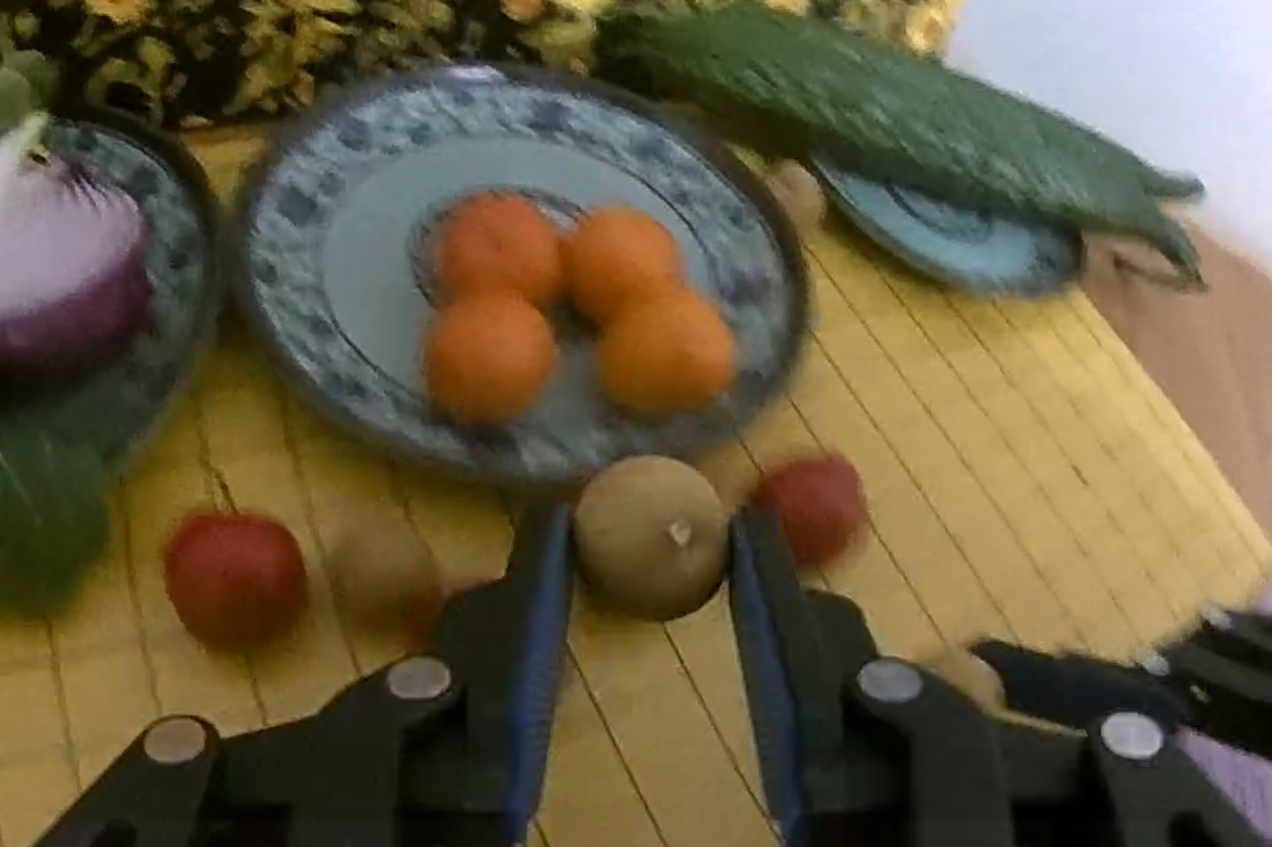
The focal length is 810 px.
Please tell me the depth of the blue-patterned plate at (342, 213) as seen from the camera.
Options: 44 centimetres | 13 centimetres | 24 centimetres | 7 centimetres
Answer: 24 centimetres
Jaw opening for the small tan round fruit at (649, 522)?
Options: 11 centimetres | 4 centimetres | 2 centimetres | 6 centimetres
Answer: 2 centimetres
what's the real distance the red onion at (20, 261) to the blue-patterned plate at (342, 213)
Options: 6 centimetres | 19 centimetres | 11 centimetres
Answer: 11 centimetres
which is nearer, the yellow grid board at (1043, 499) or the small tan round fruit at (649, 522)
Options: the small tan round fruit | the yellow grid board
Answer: the small tan round fruit
